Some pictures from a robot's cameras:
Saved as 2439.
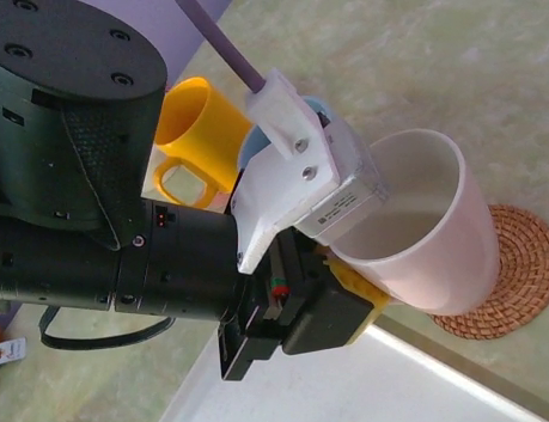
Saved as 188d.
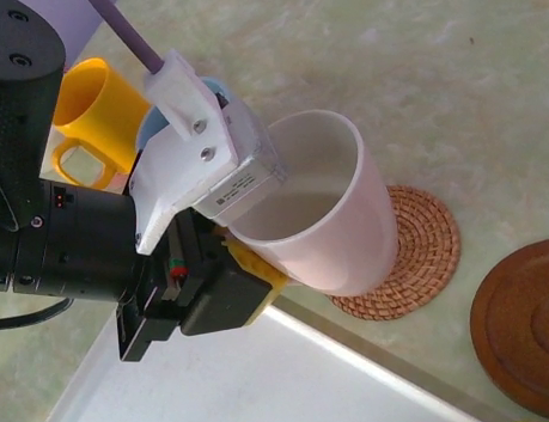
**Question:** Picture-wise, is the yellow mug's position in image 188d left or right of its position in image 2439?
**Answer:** left

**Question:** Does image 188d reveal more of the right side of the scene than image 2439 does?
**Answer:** yes

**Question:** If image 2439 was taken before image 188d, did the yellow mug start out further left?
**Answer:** no

